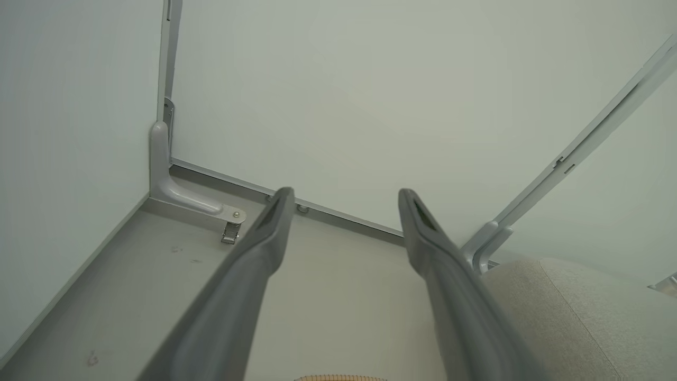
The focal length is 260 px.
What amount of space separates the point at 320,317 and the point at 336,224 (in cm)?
31.7

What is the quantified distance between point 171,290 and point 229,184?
1.135 feet

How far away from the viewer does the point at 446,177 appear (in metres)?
0.71

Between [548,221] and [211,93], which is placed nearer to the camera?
[211,93]

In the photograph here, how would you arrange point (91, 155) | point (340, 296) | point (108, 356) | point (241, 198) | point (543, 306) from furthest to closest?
point (241, 198) → point (340, 296) → point (543, 306) → point (108, 356) → point (91, 155)

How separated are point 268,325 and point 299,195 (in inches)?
13.12

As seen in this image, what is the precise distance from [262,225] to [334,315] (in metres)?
0.59

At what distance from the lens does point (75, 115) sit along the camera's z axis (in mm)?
282

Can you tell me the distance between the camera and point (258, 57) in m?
0.52

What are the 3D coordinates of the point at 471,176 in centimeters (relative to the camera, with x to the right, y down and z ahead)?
(36.7, -1.7, 70.7)

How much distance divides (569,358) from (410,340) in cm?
32.4

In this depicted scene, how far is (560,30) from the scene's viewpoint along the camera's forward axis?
50.1 cm

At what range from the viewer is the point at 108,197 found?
40.4 cm

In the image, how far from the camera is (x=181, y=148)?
2.089 ft

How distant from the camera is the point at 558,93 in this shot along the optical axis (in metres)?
0.58

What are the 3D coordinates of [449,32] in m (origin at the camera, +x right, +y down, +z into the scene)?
(0.219, -0.298, 0.502)

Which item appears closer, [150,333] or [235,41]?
[150,333]

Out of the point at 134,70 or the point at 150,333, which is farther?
the point at 150,333

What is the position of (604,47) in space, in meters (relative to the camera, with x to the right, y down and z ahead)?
(0.573, -0.290, 0.520)

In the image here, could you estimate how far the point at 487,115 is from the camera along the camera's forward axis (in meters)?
0.61

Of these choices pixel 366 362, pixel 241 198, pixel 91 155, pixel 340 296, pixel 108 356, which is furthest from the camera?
pixel 241 198

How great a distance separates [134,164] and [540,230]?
3.679 ft

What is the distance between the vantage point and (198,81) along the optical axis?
54.4 cm
